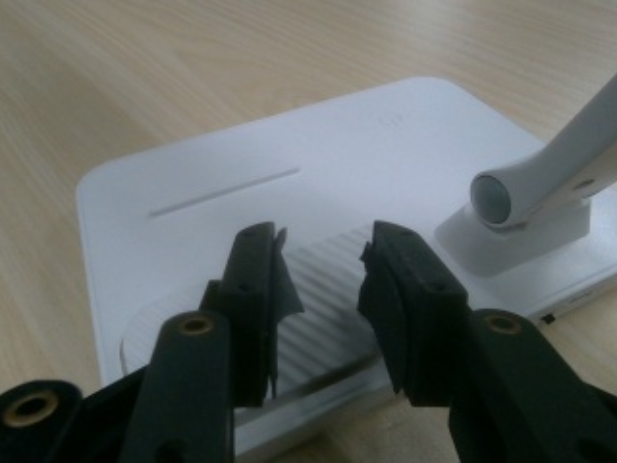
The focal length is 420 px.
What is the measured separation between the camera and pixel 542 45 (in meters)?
0.254

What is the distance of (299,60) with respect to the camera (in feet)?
0.785

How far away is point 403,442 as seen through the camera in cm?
11.1

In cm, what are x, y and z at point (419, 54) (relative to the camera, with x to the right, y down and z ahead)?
(6.4, -10.2, 24.5)

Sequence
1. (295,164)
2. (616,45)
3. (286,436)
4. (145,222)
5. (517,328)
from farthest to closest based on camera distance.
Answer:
(616,45)
(295,164)
(145,222)
(286,436)
(517,328)

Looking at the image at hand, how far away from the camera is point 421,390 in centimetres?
7.5

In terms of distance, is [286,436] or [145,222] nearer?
[286,436]

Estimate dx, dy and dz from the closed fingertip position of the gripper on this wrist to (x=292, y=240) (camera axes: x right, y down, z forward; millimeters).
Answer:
(-7, -4, 12)

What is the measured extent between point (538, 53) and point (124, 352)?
0.879 feet

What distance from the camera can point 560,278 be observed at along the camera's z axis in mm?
126

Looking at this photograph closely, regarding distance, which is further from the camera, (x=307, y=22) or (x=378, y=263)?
(x=307, y=22)

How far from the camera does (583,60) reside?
0.798 feet

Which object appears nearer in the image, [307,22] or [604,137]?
[604,137]

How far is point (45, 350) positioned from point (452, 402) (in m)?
0.117

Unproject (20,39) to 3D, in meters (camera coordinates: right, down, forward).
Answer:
(-0.182, -0.122, 0.253)

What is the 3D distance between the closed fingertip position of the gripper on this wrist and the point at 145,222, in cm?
6.0

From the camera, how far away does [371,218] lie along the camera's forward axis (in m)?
0.132

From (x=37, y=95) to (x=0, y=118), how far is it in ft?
0.076

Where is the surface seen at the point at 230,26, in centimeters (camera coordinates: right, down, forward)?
(-5.1, -13.3, 26.7)

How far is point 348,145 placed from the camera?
167 mm

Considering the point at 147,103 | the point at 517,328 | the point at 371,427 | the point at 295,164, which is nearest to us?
the point at 517,328

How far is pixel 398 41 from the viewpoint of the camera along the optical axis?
0.255 meters

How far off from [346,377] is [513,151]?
11.9 cm

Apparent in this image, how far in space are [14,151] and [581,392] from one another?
0.220 m

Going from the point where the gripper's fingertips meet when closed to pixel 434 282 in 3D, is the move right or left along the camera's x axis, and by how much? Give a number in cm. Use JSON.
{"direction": "right", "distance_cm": 2.0}

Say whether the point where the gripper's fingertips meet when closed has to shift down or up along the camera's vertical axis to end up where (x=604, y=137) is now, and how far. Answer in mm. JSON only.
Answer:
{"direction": "up", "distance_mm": 23}

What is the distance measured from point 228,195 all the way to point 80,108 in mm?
119
